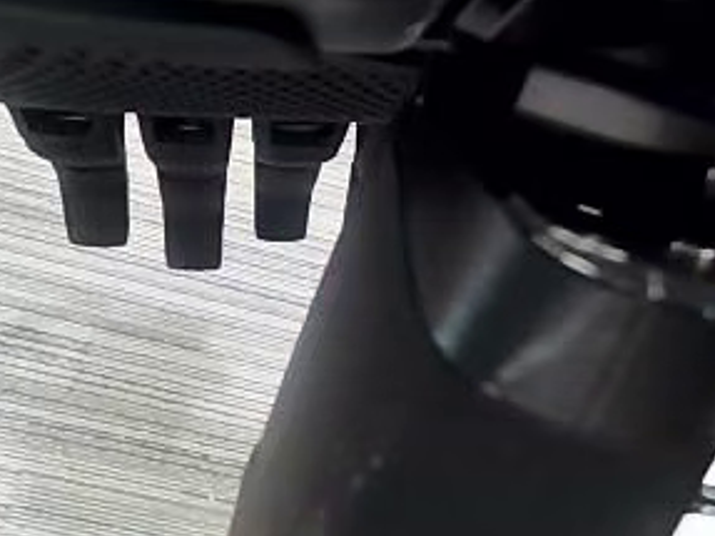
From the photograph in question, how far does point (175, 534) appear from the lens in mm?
550

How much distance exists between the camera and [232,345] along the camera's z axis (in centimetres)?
61.8

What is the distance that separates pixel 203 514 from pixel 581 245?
0.552 m

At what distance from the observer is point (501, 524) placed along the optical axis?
0.066 m

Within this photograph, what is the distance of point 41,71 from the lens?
0.071m

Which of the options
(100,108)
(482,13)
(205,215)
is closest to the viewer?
(482,13)

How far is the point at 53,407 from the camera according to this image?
1.825 feet

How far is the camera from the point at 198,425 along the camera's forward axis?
58.5 centimetres

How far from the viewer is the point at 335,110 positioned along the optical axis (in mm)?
79

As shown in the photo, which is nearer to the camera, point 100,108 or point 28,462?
point 100,108

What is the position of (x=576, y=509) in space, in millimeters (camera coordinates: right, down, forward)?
(18, 20, 64)

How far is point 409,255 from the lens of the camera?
65 millimetres

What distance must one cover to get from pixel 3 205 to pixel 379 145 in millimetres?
612

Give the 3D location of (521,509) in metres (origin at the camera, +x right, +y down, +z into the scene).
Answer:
(0.013, 0.020, 0.065)

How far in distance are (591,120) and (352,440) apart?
0.112 feet

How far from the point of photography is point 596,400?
0.199ft

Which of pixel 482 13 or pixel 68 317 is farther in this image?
pixel 68 317

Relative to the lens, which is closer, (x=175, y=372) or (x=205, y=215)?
(x=205, y=215)

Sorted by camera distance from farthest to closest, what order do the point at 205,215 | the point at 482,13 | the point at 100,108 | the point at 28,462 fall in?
the point at 28,462 → the point at 205,215 → the point at 100,108 → the point at 482,13

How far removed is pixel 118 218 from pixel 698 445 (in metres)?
0.118

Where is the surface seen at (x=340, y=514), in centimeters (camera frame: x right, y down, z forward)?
(-0.2, 2.3, 7.0)

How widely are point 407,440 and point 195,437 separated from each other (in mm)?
545
